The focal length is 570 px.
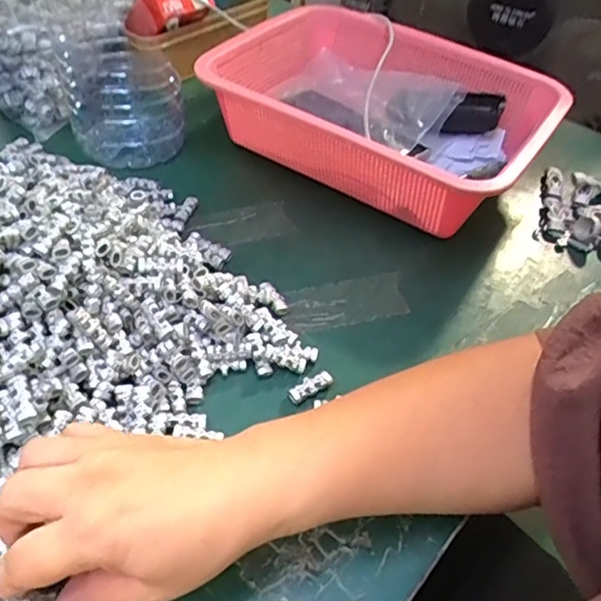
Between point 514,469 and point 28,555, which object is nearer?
point 28,555

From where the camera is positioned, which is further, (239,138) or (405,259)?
(239,138)

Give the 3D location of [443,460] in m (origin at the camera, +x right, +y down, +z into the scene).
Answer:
(0.073, 0.081, 0.290)

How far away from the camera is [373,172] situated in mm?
459

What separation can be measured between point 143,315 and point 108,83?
0.788ft

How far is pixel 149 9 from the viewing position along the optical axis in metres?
0.57

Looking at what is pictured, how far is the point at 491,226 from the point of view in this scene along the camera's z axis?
0.52m

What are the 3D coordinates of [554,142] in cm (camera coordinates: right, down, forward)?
(29.9, -18.5, 66.7)

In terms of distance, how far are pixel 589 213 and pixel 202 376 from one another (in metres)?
0.38

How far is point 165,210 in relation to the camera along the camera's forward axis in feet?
1.58

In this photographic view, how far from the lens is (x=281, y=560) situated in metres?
0.31

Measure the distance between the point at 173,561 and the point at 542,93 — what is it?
0.50 meters

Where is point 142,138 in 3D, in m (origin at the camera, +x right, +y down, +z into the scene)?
(-0.155, -0.159, 0.555)

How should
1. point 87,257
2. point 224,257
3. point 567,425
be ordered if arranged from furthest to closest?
point 224,257
point 87,257
point 567,425

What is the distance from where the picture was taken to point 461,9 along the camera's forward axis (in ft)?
2.11

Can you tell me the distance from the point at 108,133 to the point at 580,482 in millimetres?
462

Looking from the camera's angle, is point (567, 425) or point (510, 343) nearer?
point (567, 425)

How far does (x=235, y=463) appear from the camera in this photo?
0.27m

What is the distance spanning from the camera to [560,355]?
29.6cm

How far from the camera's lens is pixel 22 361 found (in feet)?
1.07

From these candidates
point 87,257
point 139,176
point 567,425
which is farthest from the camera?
point 139,176

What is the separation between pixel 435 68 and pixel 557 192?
7.19 inches

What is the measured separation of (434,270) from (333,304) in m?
0.10
